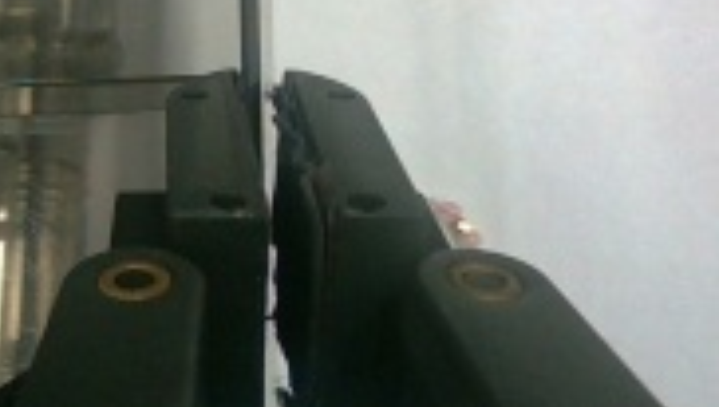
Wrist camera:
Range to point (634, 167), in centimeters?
19.6 centimeters.
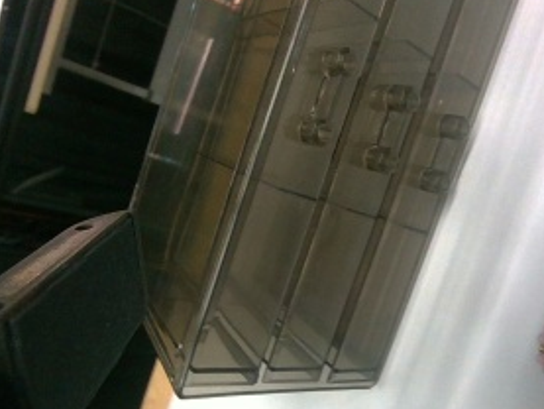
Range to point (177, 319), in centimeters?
17.1 centimeters.
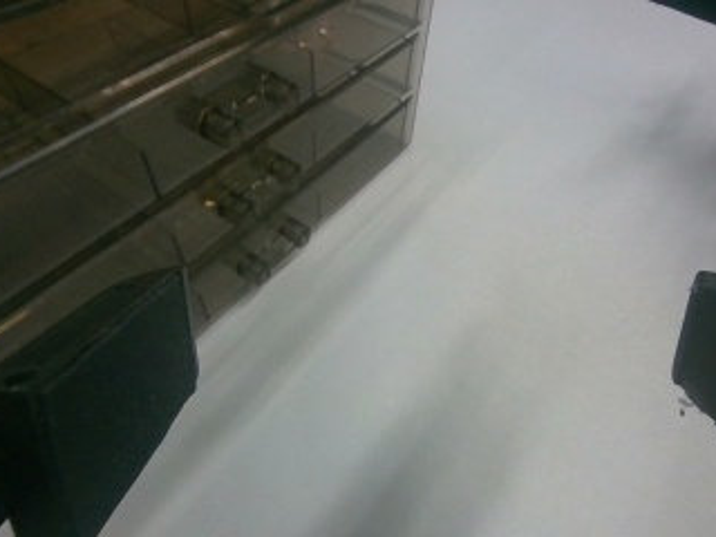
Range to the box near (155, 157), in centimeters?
14.2 centimeters.
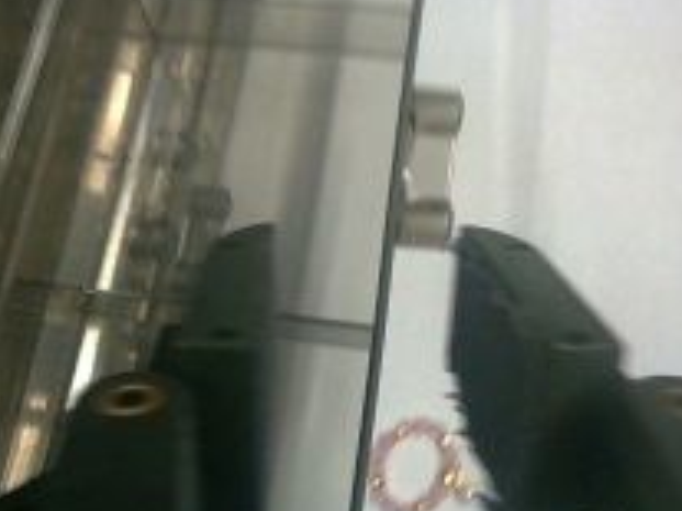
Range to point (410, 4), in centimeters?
26.4 centimeters.
